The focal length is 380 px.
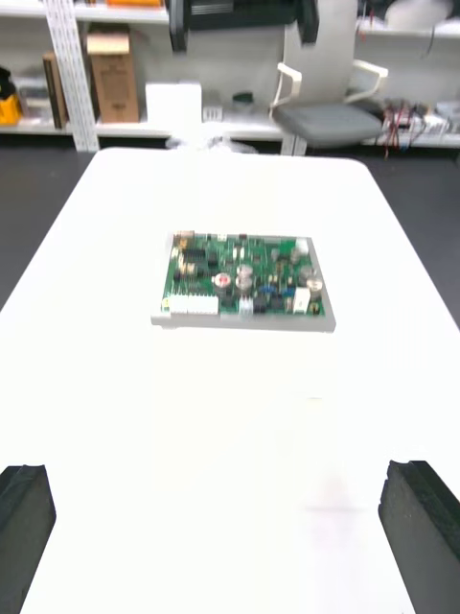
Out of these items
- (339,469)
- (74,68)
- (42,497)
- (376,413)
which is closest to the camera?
(42,497)

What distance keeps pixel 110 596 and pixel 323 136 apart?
1.96m

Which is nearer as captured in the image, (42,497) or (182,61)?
(42,497)

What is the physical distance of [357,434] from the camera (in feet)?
1.51

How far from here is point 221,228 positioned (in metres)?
0.77

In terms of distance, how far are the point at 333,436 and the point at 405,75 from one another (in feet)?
10.43

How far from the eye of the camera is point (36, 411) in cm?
46.1

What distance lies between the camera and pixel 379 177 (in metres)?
2.53

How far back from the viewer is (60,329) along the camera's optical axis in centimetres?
55.6

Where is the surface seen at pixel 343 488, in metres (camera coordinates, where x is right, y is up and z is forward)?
(0.129, -0.203, 0.413)

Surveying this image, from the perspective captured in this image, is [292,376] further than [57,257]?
No

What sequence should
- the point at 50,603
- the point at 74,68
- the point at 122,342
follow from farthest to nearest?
the point at 74,68, the point at 122,342, the point at 50,603

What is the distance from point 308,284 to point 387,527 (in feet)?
1.09

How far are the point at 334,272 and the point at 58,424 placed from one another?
19.98 inches

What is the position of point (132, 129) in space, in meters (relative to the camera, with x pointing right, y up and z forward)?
(-0.623, 1.170, 2.477)

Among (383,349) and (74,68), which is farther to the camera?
(74,68)

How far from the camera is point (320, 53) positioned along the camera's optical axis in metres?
2.00

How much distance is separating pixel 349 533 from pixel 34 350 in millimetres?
454

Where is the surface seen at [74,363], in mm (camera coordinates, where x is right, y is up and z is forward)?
(-209, -79, 514)

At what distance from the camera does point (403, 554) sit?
92 millimetres

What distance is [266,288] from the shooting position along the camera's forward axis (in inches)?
16.90

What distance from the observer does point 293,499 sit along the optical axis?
15.87 inches

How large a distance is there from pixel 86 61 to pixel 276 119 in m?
1.24
